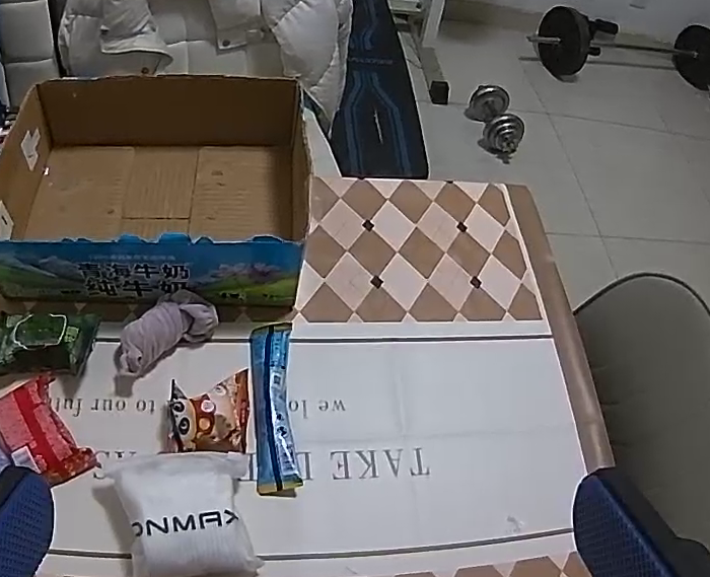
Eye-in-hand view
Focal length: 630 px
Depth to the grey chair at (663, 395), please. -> around 60.3 centimeters
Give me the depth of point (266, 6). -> around 117.9 centimeters
